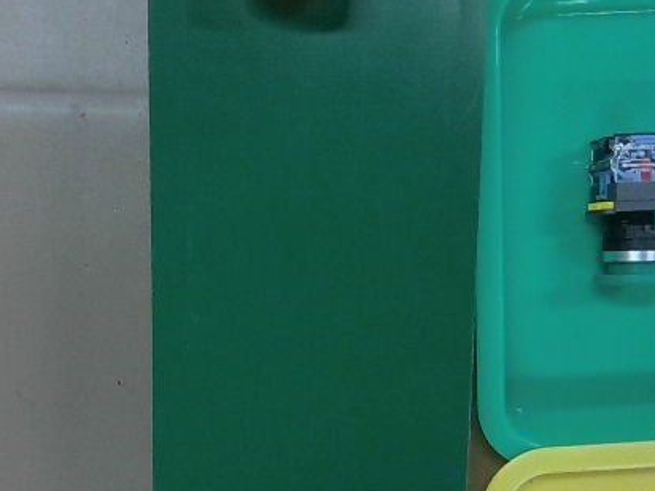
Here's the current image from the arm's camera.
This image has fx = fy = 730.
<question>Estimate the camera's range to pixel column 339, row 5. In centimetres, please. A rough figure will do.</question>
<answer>Pixel column 339, row 5 sits about 33 cm away.</answer>
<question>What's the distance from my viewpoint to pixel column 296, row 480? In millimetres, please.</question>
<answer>337 mm or so.</answer>
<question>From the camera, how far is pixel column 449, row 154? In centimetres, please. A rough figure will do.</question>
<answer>33 cm.</answer>
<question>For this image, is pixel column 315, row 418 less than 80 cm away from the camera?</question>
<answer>yep</answer>
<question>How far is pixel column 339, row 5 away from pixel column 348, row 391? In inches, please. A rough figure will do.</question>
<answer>Best guess: 7 in.</answer>
